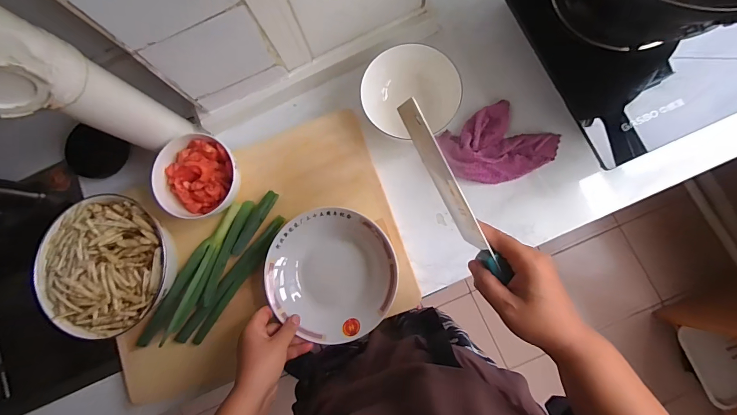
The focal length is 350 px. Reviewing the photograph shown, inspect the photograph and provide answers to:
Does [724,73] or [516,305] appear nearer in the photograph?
[516,305]

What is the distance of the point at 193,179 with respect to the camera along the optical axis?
1.777 feet

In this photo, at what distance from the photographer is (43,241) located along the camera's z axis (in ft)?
1.69

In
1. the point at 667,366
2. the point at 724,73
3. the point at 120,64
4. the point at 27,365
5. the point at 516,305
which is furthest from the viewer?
the point at 667,366

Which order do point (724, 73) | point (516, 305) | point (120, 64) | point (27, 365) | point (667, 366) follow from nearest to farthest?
1. point (516, 305)
2. point (724, 73)
3. point (120, 64)
4. point (27, 365)
5. point (667, 366)

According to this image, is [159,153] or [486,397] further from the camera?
[159,153]

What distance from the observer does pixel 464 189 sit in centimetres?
56.8

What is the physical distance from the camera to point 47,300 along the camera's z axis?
1.681 feet

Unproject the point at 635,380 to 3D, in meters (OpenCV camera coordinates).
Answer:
(0.235, 0.151, 0.309)

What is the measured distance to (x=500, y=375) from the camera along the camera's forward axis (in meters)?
0.48

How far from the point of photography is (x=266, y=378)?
43.6 cm

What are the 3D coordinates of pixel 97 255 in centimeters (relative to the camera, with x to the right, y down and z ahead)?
(-39.5, 6.9, 51.1)

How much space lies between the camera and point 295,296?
0.53 metres

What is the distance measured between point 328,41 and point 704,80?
0.54m

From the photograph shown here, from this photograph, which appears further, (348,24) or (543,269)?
(348,24)

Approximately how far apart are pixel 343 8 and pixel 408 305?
1.482 feet

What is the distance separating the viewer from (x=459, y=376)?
0.37 meters

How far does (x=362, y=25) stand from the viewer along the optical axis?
568 mm

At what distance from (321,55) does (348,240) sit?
1.029 feet

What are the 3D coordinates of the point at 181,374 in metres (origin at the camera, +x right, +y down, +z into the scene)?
(-0.309, 0.275, 0.582)

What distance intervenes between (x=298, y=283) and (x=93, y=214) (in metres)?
0.32

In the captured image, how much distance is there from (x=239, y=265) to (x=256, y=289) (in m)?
0.05

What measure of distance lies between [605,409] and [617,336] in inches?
61.41
